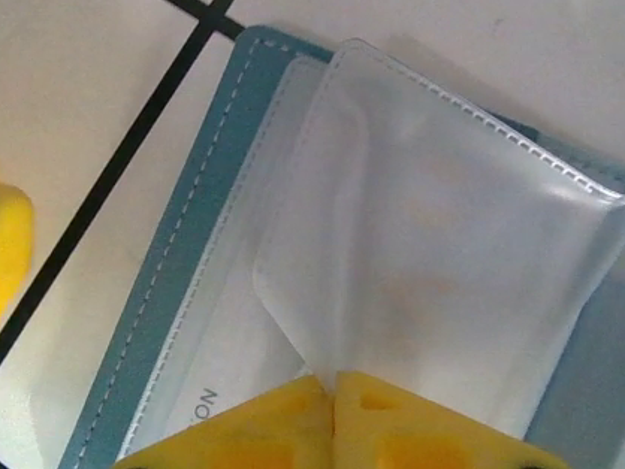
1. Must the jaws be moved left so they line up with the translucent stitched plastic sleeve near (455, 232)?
No
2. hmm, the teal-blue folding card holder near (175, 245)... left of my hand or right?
Left
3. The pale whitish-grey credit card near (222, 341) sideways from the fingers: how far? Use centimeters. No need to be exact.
2 centimeters left
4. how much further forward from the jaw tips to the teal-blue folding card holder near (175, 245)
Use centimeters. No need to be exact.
Roughly 3 centimeters
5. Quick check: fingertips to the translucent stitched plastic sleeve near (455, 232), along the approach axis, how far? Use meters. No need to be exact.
Roughly 0.02 meters
